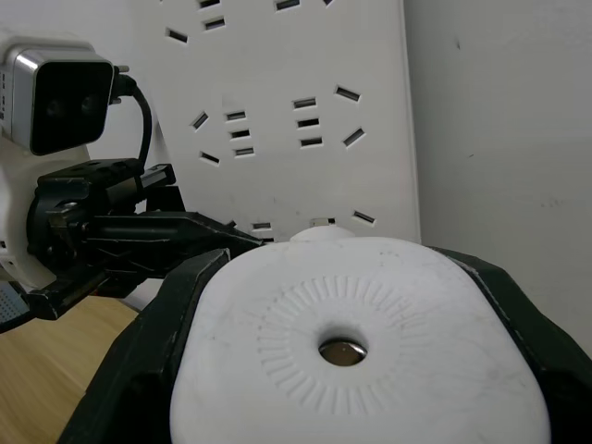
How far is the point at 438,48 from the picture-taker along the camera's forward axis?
5.09 inches

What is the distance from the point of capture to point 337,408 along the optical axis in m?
0.06

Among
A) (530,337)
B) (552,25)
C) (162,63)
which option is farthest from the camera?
(162,63)

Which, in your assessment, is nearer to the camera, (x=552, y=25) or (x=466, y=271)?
(x=466, y=271)

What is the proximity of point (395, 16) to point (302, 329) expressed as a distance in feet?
0.33

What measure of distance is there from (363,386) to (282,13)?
0.11 m

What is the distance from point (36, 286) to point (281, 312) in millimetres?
137

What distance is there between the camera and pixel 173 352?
0.06 metres

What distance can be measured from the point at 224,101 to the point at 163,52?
29 mm

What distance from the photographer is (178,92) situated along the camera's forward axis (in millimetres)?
143

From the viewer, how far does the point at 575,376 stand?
0.06m

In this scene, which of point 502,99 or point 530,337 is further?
point 502,99

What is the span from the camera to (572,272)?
144 millimetres

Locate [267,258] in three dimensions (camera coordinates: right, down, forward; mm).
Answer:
(-7, 8, 78)

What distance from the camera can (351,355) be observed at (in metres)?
0.07

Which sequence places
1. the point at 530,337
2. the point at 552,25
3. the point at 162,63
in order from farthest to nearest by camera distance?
the point at 162,63 > the point at 552,25 > the point at 530,337

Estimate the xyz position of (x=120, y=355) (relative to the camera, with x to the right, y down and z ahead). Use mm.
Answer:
(-30, 23, 61)

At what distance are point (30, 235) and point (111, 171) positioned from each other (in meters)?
0.04

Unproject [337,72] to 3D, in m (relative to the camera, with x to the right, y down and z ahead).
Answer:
(0.013, -0.050, 0.123)

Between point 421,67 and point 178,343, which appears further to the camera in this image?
point 421,67

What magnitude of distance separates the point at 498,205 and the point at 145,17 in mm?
155

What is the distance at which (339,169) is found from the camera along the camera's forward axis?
0.14 meters

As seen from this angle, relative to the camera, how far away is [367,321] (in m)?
0.07
